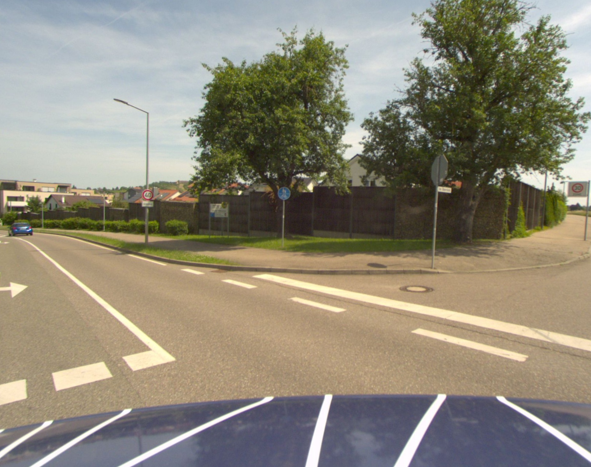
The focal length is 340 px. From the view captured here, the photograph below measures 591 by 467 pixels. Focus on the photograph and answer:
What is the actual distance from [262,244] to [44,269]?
29.5 ft

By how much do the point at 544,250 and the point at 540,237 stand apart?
24.1 feet

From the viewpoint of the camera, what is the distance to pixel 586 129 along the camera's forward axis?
10.9 metres

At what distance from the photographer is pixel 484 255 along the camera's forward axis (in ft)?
41.4

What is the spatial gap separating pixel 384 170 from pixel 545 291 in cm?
799

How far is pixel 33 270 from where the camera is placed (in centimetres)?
1266

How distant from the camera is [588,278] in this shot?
9270mm

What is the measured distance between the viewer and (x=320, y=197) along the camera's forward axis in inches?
910

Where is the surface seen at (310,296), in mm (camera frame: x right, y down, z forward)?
(401, 1453, 7831)

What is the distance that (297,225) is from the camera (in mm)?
24433

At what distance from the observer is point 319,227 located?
23322 millimetres

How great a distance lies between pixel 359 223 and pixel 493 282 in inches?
543

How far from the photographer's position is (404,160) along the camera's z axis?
532 inches

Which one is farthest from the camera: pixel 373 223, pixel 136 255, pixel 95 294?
pixel 373 223

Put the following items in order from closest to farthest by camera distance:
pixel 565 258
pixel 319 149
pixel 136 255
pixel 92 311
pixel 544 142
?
pixel 92 311
pixel 544 142
pixel 565 258
pixel 136 255
pixel 319 149

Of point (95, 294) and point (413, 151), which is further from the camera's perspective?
point (413, 151)

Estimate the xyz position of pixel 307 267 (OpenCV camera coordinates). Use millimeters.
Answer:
(454, 1117, 11292)

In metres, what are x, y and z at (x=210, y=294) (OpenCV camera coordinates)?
(-1.98, 1.43, 8.25)

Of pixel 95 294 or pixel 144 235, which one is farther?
pixel 144 235

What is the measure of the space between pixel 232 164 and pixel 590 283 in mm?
14168

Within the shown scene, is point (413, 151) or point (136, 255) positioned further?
point (136, 255)

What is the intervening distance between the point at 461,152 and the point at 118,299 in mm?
13021

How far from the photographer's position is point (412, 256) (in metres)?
12.5
